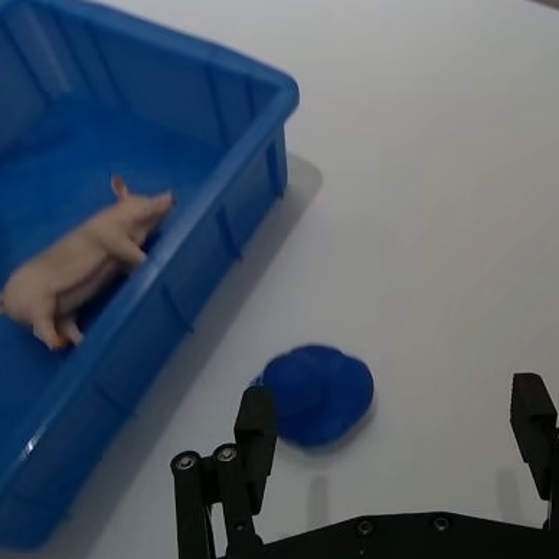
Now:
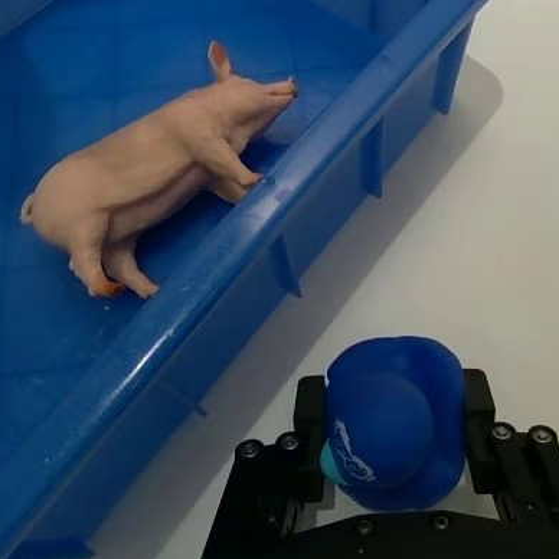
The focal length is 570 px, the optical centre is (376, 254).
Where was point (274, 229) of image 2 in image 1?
[157, 285]
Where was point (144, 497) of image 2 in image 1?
[102, 478]
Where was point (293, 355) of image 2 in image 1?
[194, 370]
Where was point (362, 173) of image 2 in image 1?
[223, 245]
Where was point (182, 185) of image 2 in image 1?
[103, 271]
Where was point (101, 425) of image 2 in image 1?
[71, 399]
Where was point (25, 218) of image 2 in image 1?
out of view
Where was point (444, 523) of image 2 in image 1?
on the gripper
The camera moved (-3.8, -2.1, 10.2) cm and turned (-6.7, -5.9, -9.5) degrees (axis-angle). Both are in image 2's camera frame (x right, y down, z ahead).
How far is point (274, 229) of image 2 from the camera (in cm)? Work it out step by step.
Match in image 1: (157, 285)
Lens distortion: small
With the camera's turn undone = (157, 285) rotated by (6.7, 5.9, 9.5) degrees = (225, 188)
Shift in x = 225 - 274 = -49 px
Pixels from centre = 225 - 376 = -151 px
Depth = (focal length × move right - pixels from centre × move ahead) / shift = (570 × (-3.8) - (-151) × 10.2) / (-49) = (-2166 - (-1540.2)) / (-49) = -625.8 / (-49) = 12.8 cm
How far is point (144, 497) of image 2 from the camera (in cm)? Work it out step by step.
Match in image 1: (102, 478)
Lens distortion: small
With the camera's turn undone = (102, 478) rotated by (6.7, 5.9, 9.5) degrees = (153, 357)
Shift in y = 357 - 497 = -140 px
Pixels from centre = 357 - 254 = 103 px
Depth = (focal length × move down - pixels from centre × move ahead) / shift = (570 × (-2.1) - 103 × 10.2) / (-140) = (-1197 - 1050.6) / (-140) = -2247.6 / (-140) = 16.1 cm
